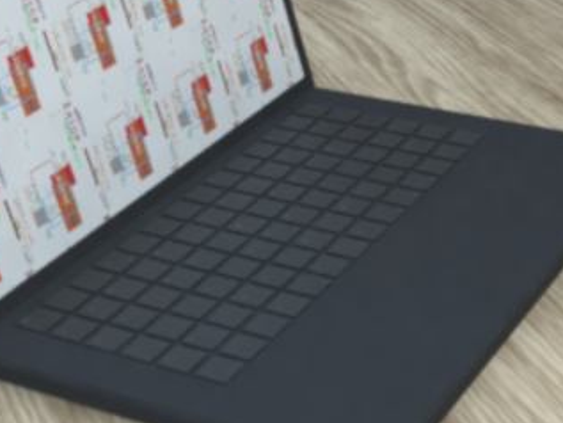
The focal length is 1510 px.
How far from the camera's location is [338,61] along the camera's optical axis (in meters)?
0.961

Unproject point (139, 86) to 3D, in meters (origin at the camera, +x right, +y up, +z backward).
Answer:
(-0.071, 0.063, -0.768)

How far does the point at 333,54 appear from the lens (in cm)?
97.2

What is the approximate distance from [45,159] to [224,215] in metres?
0.097

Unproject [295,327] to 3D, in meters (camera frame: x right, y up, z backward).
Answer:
(0.006, -0.051, -0.662)

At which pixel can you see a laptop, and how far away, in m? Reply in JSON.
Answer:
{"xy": [174, 157], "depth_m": 0.789}

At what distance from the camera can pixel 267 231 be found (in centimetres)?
73.9

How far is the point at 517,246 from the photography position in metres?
0.712

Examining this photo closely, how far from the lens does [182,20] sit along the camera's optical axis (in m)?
0.798

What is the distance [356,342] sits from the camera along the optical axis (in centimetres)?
64.8

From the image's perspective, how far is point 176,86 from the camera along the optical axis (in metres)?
0.792

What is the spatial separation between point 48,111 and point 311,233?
0.137 m

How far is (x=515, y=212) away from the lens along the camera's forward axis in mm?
742
